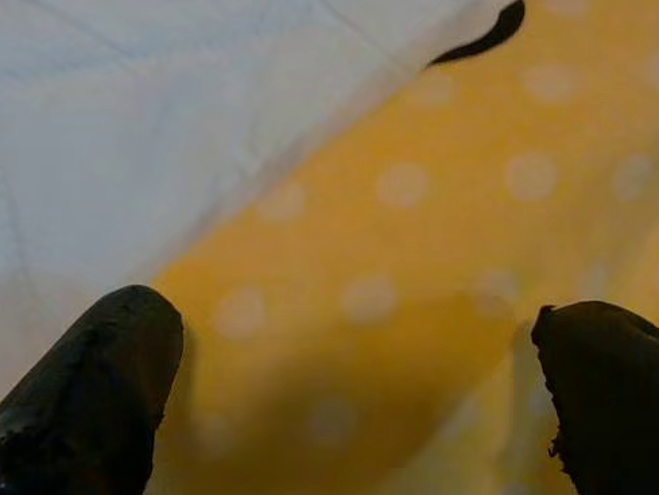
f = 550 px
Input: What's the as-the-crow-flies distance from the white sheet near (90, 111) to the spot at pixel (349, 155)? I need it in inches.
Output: 2.5 inches
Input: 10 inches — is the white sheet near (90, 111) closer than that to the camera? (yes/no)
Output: Yes
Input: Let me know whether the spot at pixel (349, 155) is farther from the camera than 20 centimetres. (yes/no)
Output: No
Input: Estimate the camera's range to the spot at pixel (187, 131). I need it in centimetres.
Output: 13.4 centimetres
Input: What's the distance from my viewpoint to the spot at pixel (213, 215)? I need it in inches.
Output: 5.0 inches
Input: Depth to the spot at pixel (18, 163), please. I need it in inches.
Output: 5.0 inches
